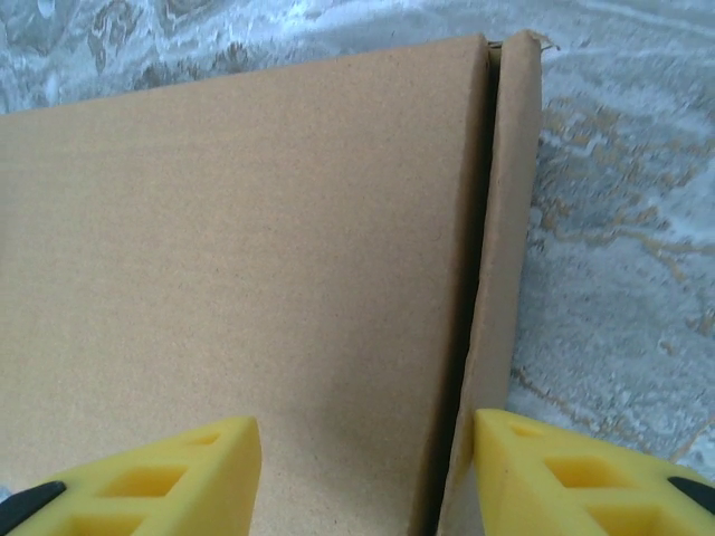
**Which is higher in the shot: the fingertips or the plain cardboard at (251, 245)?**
the plain cardboard at (251, 245)

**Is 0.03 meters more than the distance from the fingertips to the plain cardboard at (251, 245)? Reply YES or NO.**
NO

